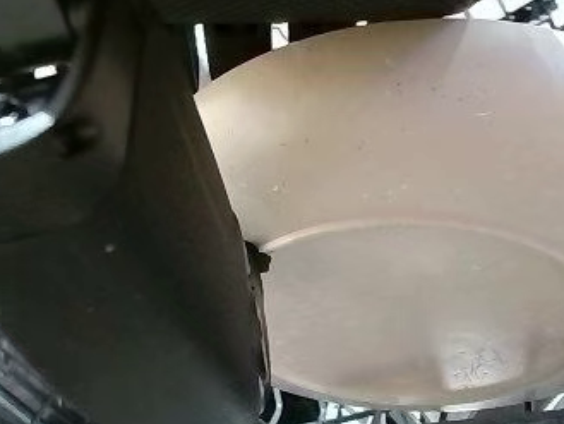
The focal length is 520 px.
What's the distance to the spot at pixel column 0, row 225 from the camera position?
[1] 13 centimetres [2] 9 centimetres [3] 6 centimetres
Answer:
[3] 6 centimetres
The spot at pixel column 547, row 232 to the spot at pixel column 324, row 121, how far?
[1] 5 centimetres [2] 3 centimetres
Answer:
[1] 5 centimetres
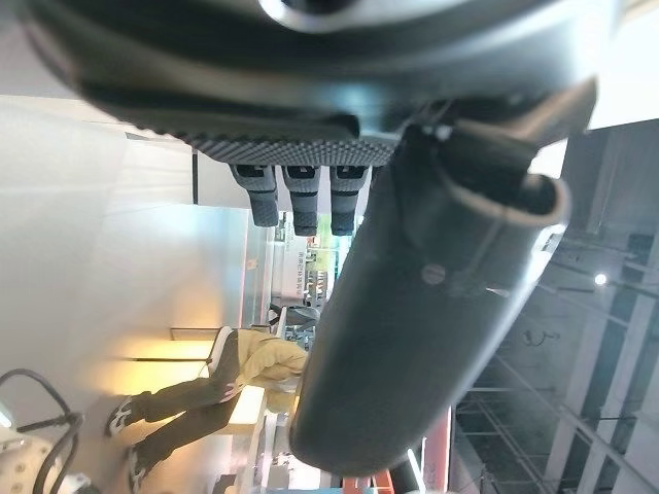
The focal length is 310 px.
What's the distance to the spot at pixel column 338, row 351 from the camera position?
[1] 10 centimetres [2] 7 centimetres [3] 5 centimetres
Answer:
[2] 7 centimetres
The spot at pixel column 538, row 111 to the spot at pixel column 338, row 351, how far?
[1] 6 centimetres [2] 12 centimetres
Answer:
[1] 6 centimetres
